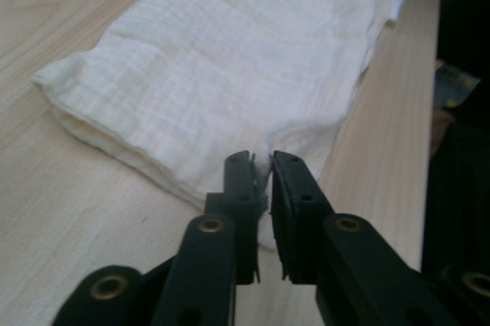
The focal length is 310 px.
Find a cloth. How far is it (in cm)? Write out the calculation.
Position in the image: (215, 76)
Endpoints: (47, 97), (353, 97)
Apparent span = 353 - 47 = 306 px
Real span: about 16.4 cm
Depth = focal length * real span / apparent span = 310 * 16.4 / 306 = 16.6 cm
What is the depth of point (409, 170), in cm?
18.0
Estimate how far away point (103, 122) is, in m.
0.135
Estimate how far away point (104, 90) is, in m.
0.142
